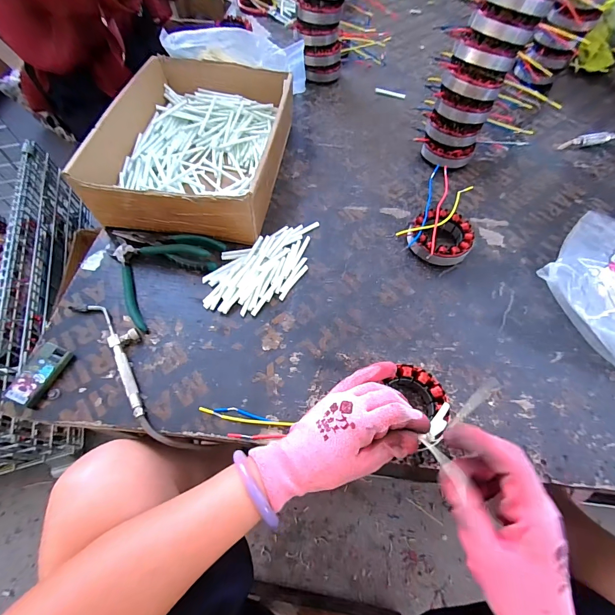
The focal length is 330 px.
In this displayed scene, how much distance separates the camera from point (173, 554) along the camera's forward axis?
9.39 inches

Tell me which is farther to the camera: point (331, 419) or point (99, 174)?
point (99, 174)

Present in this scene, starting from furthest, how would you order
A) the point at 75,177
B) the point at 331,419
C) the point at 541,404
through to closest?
the point at 75,177, the point at 541,404, the point at 331,419

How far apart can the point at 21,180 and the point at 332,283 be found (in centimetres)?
85.6

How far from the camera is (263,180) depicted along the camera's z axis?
444 mm

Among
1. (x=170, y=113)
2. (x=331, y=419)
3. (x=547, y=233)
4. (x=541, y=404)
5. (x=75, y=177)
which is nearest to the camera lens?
(x=331, y=419)

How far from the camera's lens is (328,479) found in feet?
0.927

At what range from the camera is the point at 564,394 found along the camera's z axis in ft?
1.227

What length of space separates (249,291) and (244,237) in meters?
0.083

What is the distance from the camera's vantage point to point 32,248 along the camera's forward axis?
2.531 feet

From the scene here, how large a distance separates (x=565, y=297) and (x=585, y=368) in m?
0.089

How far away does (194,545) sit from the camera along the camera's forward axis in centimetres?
24.8

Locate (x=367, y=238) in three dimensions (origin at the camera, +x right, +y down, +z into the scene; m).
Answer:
(0.088, -0.101, 0.485)

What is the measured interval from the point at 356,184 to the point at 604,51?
2.218ft

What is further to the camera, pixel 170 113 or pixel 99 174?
pixel 170 113

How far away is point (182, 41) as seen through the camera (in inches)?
20.99

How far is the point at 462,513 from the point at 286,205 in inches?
17.31

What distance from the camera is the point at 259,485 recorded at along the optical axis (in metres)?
0.271

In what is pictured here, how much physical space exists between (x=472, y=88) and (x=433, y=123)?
0.073 metres

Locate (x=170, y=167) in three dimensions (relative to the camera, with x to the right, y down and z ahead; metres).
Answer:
(-0.214, -0.219, 0.514)

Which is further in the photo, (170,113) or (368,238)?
(170,113)

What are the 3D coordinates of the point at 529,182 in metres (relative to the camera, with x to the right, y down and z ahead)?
(0.374, -0.210, 0.555)

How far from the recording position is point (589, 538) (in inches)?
18.47
